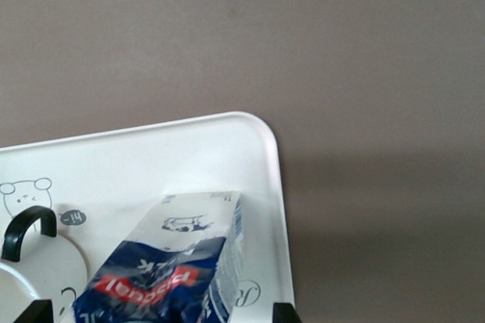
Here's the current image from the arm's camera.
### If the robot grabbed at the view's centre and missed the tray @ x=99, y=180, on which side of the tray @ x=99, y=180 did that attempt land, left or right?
right

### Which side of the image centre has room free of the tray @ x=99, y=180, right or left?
right

